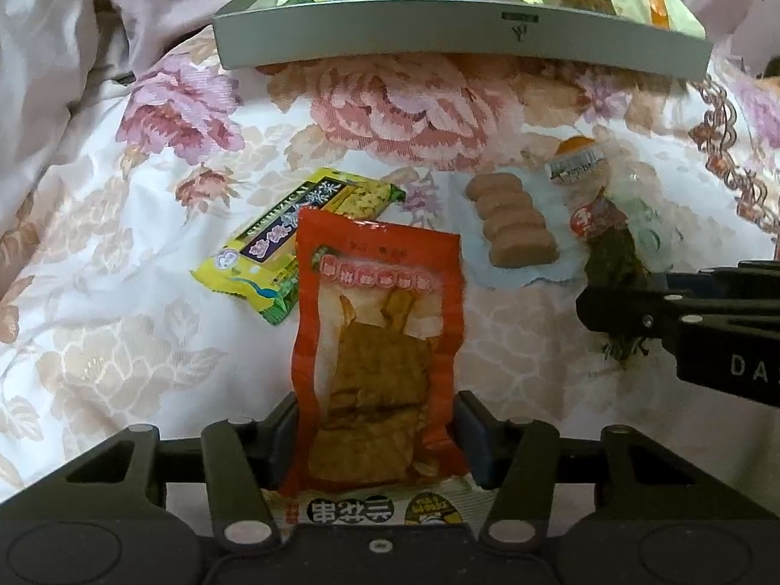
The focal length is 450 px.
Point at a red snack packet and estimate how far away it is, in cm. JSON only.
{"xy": [380, 290], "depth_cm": 18.2}
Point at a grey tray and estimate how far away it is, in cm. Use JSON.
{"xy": [256, 32], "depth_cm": 22.2}
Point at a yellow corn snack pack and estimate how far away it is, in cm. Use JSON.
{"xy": [256, 266], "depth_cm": 20.1}
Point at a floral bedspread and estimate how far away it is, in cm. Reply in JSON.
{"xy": [86, 331], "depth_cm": 16.5}
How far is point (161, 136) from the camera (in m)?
0.265
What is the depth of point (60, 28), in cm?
24.0
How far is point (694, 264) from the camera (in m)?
0.217
